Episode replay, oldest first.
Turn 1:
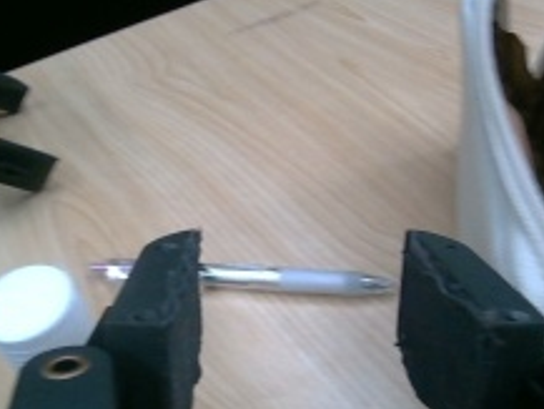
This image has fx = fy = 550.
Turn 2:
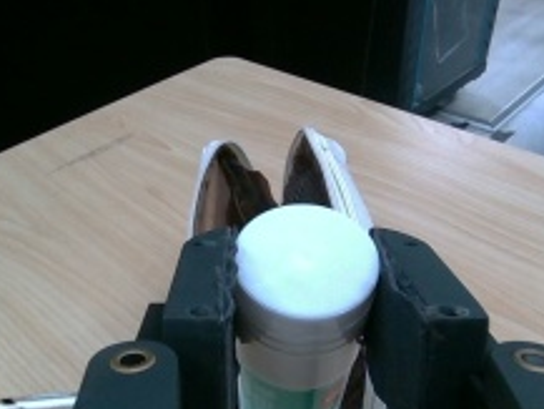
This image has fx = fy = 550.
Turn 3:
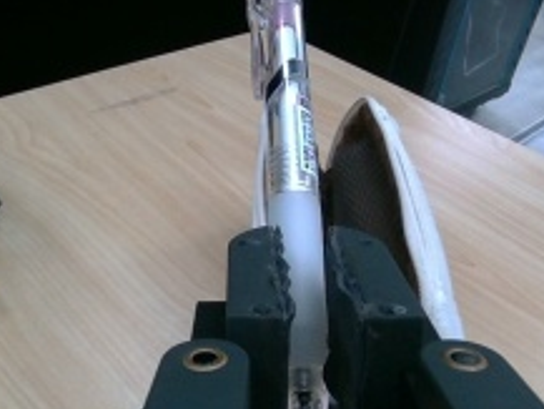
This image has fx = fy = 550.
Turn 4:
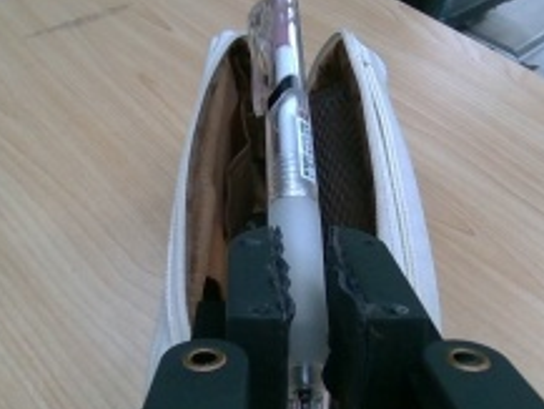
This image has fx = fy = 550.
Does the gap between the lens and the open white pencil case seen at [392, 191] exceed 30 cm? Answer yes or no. No
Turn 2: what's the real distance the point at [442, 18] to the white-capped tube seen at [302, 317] ~171.3 cm
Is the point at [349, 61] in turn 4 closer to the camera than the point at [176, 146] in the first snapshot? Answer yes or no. Yes
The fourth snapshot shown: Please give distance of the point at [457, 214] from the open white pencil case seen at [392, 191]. ~17.2 cm
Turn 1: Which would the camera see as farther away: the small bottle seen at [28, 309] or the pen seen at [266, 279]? The pen
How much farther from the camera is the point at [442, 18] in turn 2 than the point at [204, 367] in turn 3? 156.5 cm
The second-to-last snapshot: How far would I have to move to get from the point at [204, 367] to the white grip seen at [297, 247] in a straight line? ~3.7 cm
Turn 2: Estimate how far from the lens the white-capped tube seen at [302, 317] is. ~8.8 cm
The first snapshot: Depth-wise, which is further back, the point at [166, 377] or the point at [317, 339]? The point at [317, 339]
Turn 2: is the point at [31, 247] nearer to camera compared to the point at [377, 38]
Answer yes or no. Yes
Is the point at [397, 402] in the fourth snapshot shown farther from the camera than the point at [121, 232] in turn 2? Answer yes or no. No
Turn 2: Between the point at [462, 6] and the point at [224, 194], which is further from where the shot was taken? The point at [462, 6]
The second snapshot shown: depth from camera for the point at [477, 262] ~37.1 cm
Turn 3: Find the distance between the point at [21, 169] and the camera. ~41.6 cm
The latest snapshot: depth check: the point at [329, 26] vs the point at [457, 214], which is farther The point at [329, 26]
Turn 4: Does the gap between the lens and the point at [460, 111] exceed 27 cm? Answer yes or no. Yes
